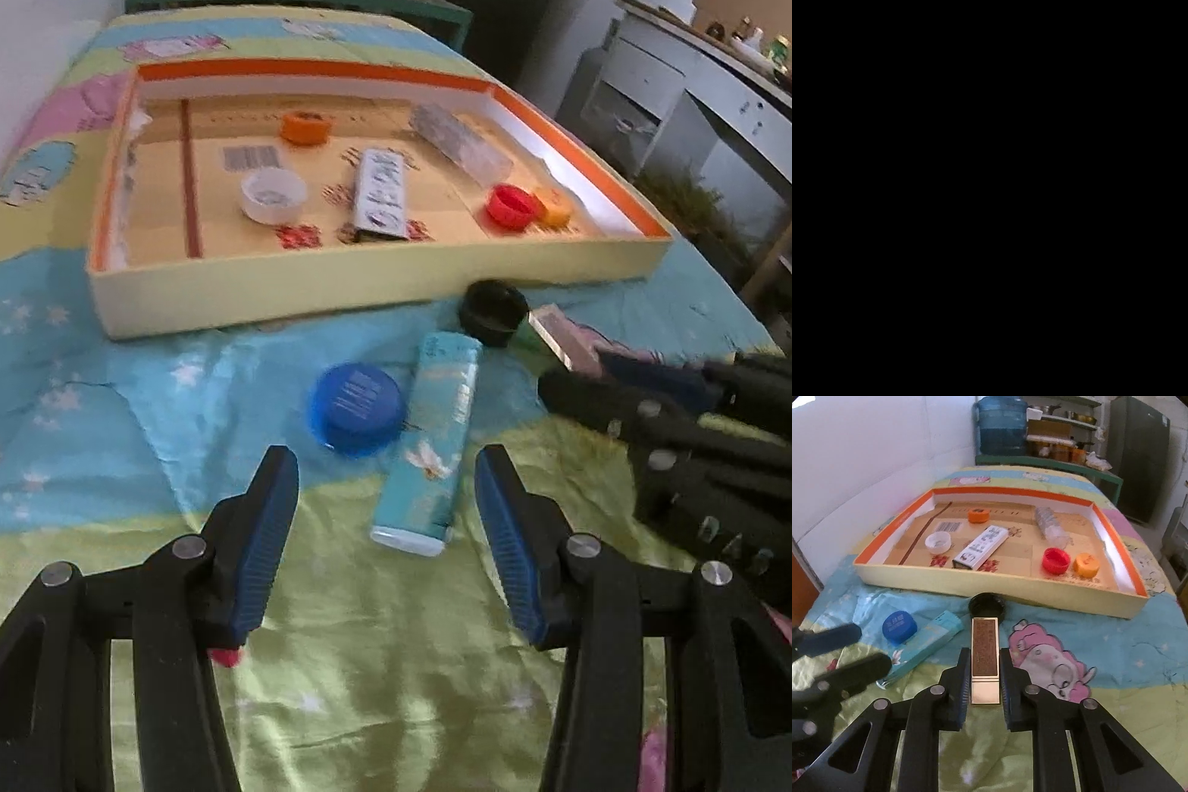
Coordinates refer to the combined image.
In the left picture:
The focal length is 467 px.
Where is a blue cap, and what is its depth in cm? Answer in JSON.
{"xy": [356, 406], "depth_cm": 14.2}
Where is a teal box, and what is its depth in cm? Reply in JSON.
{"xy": [434, 421], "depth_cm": 14.9}
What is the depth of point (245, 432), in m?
0.137
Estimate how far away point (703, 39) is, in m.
0.864
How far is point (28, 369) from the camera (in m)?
0.129
